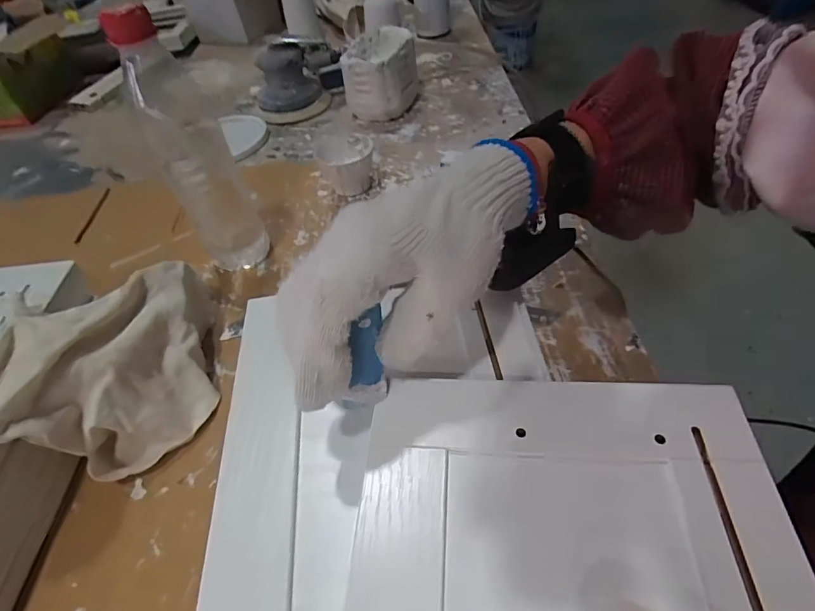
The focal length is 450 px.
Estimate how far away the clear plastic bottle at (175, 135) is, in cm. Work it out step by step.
Opposite edges: (124, 5), (249, 268)
Physical size ≈ 24.4 cm
Size in pixels = √((249 − 124)² + (268 − 5)²) = 291 px
Distance from the camera = focal length × physical size ÷ size in pixels = 450 × 24.4 ÷ 291 = 37.7 cm
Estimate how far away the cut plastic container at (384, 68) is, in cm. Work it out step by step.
Opposite edges: (381, 27), (381, 122)
Physical size ≈ 13.1 cm
Size in pixels = 122 − 27 = 95 px
Distance from the camera = focal length × physical size ÷ size in pixels = 450 × 13.1 ÷ 95 = 62.1 cm
